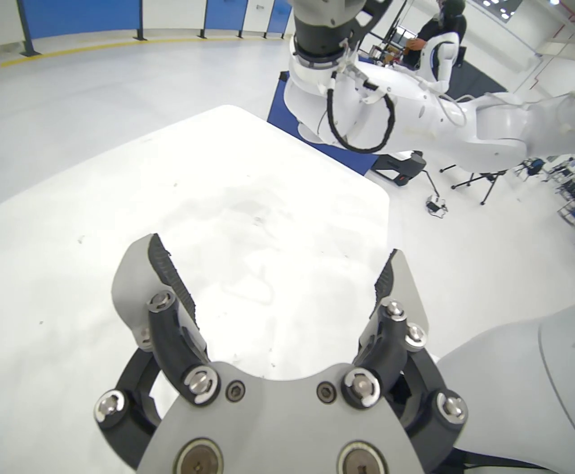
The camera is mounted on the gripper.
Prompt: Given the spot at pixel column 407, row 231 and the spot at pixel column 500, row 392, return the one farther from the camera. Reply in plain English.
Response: The spot at pixel column 407, row 231 is the more distant one.

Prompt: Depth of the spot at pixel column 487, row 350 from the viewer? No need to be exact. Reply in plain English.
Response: It's 29 centimetres away.

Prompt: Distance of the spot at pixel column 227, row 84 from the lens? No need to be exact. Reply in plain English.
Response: About 258 centimetres from the camera.

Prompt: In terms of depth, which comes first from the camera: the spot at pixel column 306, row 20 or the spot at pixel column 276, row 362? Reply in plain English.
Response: The spot at pixel column 306, row 20 is nearer.

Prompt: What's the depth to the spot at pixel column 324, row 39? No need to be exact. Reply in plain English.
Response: Maybe 20 centimetres.

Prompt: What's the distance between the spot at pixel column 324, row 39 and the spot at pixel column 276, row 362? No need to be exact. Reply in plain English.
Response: Somewhere around 36 centimetres.

